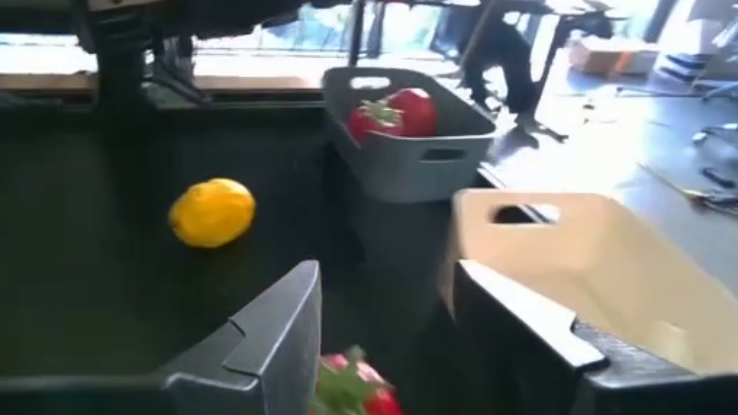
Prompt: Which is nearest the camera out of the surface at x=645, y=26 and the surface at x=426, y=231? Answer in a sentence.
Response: Comparing the surface at x=645, y=26 with the surface at x=426, y=231, the nearer to the camera is the surface at x=426, y=231.

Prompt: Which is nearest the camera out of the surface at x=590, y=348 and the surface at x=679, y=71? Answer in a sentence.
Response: Comparing the surface at x=590, y=348 with the surface at x=679, y=71, the nearer to the camera is the surface at x=590, y=348.

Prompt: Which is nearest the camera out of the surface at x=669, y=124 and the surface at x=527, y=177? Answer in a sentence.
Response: Comparing the surface at x=669, y=124 with the surface at x=527, y=177, the nearer to the camera is the surface at x=527, y=177.

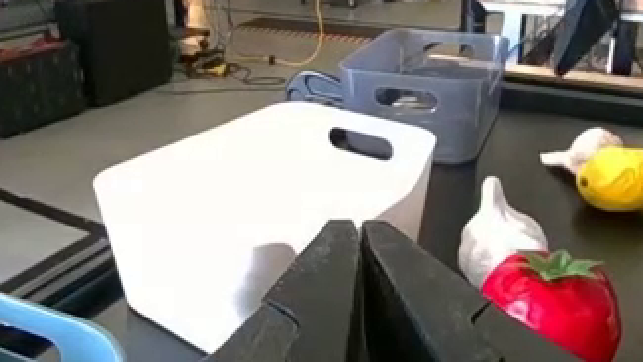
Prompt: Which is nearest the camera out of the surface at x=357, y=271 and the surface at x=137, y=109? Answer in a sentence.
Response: Comparing the surface at x=357, y=271 with the surface at x=137, y=109, the nearer to the camera is the surface at x=357, y=271.

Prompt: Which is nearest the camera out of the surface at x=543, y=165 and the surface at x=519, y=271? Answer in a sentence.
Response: Comparing the surface at x=543, y=165 with the surface at x=519, y=271, the nearer to the camera is the surface at x=519, y=271.

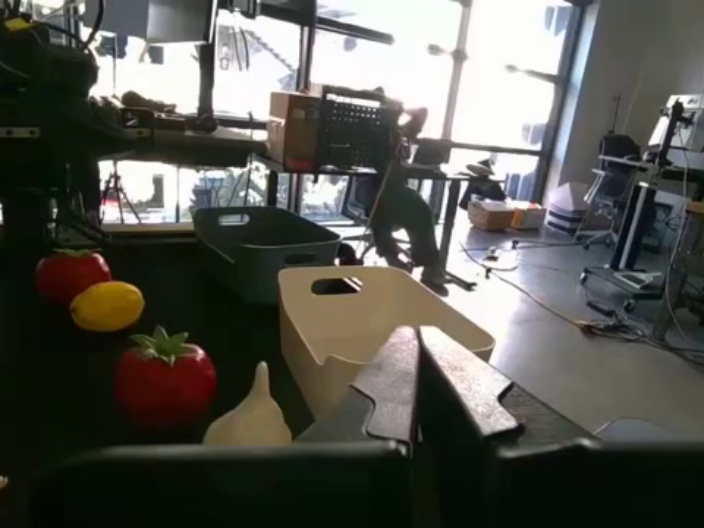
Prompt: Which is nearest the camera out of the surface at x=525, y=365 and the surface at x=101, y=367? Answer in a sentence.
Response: Comparing the surface at x=525, y=365 with the surface at x=101, y=367, the nearer to the camera is the surface at x=101, y=367.

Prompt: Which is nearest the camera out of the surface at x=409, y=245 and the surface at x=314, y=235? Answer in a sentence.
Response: Comparing the surface at x=409, y=245 with the surface at x=314, y=235, the nearer to the camera is the surface at x=314, y=235.

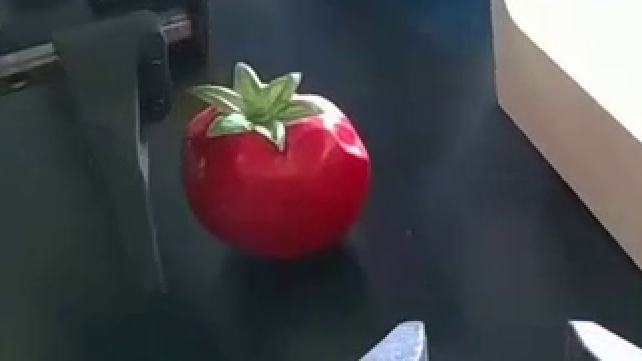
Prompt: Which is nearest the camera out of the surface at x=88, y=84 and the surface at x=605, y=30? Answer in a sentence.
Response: Comparing the surface at x=88, y=84 with the surface at x=605, y=30, the nearer to the camera is the surface at x=88, y=84.

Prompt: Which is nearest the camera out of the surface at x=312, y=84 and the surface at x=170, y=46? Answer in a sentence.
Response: Comparing the surface at x=312, y=84 with the surface at x=170, y=46, the nearer to the camera is the surface at x=170, y=46.

